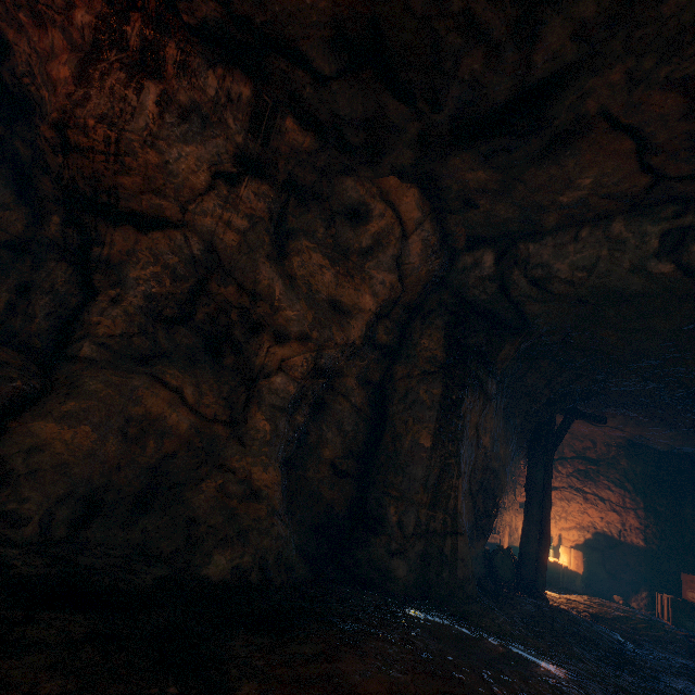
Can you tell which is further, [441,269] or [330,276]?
[441,269]

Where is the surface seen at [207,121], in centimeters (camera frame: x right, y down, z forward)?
(-154, -250, 384)

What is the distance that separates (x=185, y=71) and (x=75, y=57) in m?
0.99

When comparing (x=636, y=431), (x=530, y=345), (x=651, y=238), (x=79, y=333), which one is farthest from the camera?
(x=636, y=431)

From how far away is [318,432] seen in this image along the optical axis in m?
5.35

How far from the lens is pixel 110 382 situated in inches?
139

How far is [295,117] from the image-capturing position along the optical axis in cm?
398

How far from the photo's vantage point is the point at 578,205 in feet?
15.1

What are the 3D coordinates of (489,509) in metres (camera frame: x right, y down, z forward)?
(2.92, 3.34, 7.15)

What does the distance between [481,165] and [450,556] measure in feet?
17.0

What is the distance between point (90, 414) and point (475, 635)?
13.3ft

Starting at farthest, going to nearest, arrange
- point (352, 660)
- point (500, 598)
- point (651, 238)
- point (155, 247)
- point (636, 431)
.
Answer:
point (636, 431) > point (500, 598) > point (651, 238) > point (155, 247) > point (352, 660)

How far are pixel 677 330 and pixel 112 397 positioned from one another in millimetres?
7595

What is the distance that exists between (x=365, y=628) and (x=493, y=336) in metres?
5.05

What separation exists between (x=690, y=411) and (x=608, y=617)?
4722mm

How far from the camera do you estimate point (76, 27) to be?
3402mm

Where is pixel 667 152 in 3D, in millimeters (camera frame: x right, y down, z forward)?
(3478, -2120, 3779)

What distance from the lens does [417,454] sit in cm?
511

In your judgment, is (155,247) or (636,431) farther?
(636,431)

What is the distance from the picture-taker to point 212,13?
3.16 metres

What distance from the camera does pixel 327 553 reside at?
4.86 meters

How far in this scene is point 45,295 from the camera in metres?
4.04

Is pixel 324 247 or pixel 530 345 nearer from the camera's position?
pixel 324 247
